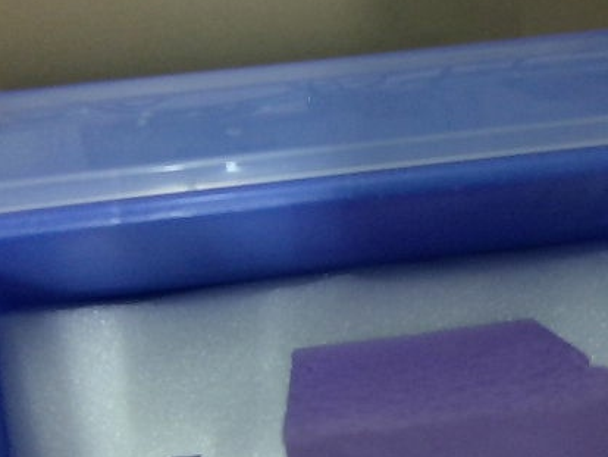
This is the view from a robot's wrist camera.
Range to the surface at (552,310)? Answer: around 173 mm
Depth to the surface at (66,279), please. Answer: around 167 mm
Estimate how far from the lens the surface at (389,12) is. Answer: around 198 mm
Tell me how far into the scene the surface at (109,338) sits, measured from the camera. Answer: around 179 mm
